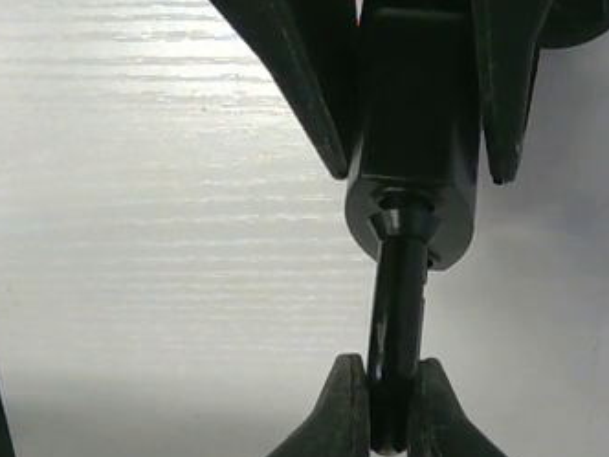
| farther of the spot at 466,336 and the spot at 362,202 | spot at 466,336 |
| depth of the spot at 50,419 (m) | 0.25 |
| range the spot at 325,421 to the spot at 466,336 (m) | 0.11 |
| the spot at 182,230 vs the spot at 259,33 closest | spot at 259,33 |
